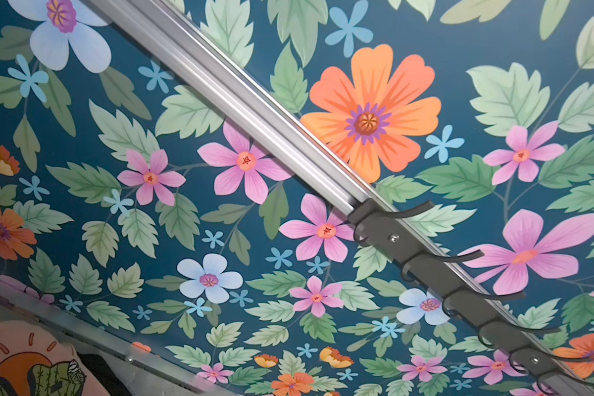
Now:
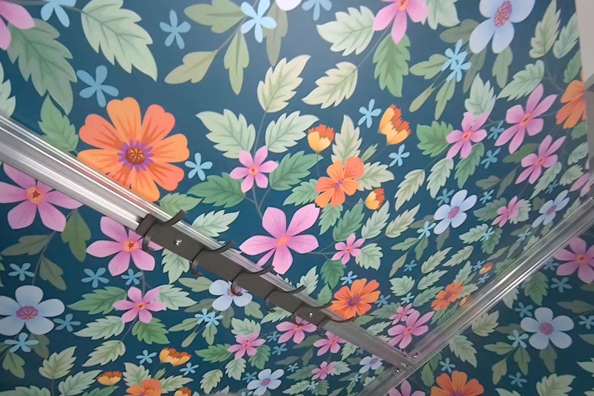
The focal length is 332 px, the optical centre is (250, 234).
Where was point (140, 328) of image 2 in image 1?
[309, 320]
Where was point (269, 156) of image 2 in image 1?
[556, 137]
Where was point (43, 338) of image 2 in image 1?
[217, 307]
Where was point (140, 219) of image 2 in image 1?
[356, 202]
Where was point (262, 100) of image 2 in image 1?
[582, 49]
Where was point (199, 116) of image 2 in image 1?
[471, 73]
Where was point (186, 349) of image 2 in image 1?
[351, 354]
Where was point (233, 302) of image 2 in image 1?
[424, 317]
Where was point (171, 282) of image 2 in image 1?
[358, 280]
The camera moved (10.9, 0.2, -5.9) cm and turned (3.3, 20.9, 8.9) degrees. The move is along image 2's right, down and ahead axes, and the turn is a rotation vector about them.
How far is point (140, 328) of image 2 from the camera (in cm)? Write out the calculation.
Match in image 1: (309, 320)
Lens distortion: small
Without the rotation = (309, 320) rotated by (-3.3, -20.9, -8.9) degrees = (201, 340)
Disparity in x = 201 - 140 = 61 px
Pixels from centre = 201 - 250 = -49 px
Depth = (focal length * move right - pixels from centre * move ahead) / disparity = (332 * 10.9 - (-49) * (-5.9)) / 61 = (3618.8 - 289.1) / 61 = 3329.7 / 61 = 54.6 cm
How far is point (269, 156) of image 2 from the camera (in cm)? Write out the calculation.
Match in image 1: (556, 137)
Lens distortion: small, but non-square pixels can throw off triangulation
Estimated depth: about 43.1 cm
